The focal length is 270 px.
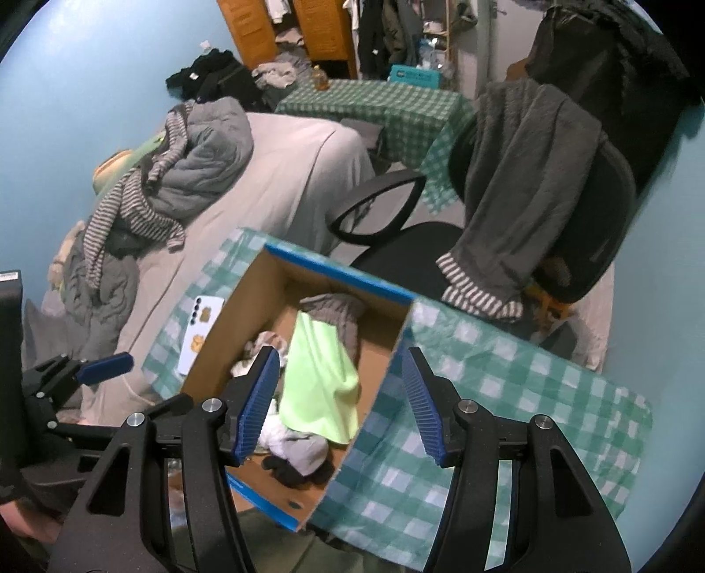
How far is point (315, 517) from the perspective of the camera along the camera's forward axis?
29.0cm

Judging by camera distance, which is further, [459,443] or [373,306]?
[373,306]

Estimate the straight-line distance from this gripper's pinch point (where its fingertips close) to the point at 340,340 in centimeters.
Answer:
23.6

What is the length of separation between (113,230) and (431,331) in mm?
1204

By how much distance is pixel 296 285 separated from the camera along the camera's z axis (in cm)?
46.0

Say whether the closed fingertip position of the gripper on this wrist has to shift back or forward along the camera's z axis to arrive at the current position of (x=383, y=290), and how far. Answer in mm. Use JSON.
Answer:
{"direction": "forward", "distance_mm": 187}

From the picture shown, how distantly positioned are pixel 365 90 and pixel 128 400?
79.84 inches

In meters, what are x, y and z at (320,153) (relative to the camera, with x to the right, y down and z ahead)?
(-0.083, -0.543, 1.025)

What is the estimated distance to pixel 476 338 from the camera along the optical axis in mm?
366

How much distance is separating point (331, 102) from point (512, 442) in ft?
5.85

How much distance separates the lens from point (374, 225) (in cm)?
137.7

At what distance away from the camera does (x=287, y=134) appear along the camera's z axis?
44.65 inches

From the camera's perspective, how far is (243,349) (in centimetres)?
40.5

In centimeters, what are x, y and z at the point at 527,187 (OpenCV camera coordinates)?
(38.6, -20.4, 43.9)

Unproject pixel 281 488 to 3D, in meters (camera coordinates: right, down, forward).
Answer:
(-0.082, 0.281, 0.294)

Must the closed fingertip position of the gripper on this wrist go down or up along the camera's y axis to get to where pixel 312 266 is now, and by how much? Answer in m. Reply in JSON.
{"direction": "up", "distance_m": 0.062}

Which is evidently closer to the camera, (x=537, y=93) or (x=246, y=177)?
(x=537, y=93)

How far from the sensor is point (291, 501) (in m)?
0.27

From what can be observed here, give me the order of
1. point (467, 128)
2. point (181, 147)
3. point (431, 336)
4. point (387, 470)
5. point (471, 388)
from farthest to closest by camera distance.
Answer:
point (181, 147), point (467, 128), point (431, 336), point (471, 388), point (387, 470)

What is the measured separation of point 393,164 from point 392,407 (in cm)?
153.8

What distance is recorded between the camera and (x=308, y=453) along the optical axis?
0.28m

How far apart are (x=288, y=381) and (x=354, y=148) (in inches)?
42.52

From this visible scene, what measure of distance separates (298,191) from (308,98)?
103.3cm

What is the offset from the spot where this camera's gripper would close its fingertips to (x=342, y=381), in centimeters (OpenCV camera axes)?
(0.1, 8.7, 20.8)

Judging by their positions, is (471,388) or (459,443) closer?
(459,443)

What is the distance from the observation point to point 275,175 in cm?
99.6

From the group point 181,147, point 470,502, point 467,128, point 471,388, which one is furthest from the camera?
point 181,147
